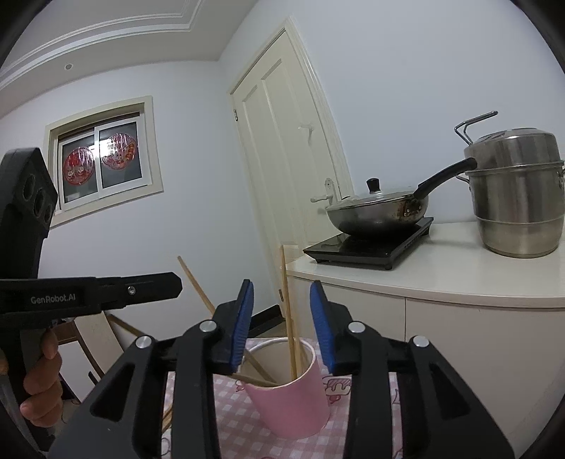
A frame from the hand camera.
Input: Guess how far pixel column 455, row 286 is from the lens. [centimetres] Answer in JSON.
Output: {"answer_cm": 26.0}
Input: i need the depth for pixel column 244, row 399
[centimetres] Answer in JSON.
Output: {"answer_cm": 24.3}
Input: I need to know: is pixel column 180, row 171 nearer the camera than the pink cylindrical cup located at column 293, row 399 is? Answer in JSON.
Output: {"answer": false}
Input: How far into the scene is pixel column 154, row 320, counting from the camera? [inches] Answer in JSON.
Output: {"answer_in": 51.8}
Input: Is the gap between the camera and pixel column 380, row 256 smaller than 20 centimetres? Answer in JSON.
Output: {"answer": false}
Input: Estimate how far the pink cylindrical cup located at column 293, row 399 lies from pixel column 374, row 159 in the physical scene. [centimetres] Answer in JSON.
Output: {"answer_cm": 87.7}
